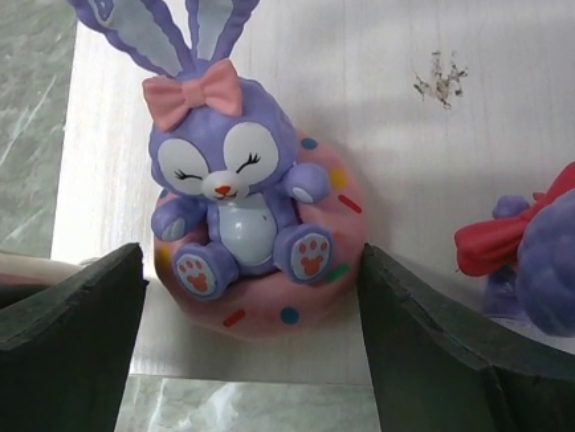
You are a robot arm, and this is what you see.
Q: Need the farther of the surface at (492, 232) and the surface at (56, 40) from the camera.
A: the surface at (56, 40)
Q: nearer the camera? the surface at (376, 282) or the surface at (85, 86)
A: the surface at (376, 282)
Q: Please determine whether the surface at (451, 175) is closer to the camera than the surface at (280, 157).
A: no
